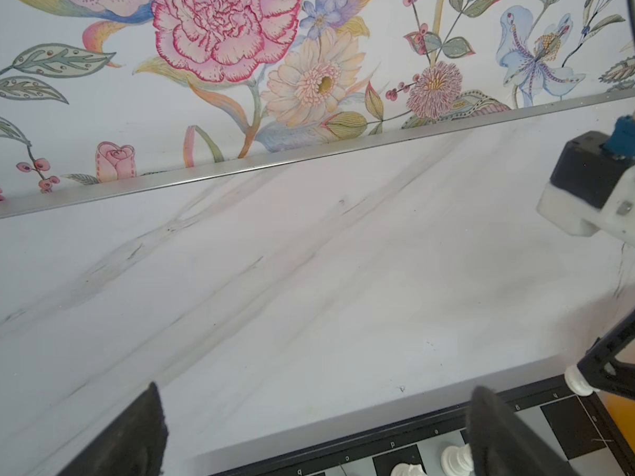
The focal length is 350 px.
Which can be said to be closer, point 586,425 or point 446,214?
point 586,425

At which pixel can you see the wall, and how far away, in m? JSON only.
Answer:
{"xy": [200, 65], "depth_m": 0.388}

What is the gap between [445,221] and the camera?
1.381ft

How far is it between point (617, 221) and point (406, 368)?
0.202 metres

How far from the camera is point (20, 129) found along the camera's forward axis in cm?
38.1

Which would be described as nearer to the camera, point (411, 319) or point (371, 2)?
point (411, 319)

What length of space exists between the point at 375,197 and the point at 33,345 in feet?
1.222

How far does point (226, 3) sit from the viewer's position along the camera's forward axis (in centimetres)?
35.0

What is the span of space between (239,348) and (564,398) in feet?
0.904

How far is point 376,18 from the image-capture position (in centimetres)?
41.0

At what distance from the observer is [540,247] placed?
404mm

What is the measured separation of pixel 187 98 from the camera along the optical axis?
1.351ft

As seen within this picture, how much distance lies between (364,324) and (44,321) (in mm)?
301

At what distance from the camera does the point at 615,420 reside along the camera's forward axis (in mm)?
294

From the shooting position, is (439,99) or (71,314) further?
(439,99)

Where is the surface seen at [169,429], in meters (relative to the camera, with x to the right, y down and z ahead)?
(-0.118, 0.142, 0.296)

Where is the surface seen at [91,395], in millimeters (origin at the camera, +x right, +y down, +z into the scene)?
(-189, 122, 307)

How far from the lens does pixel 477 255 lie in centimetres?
39.7
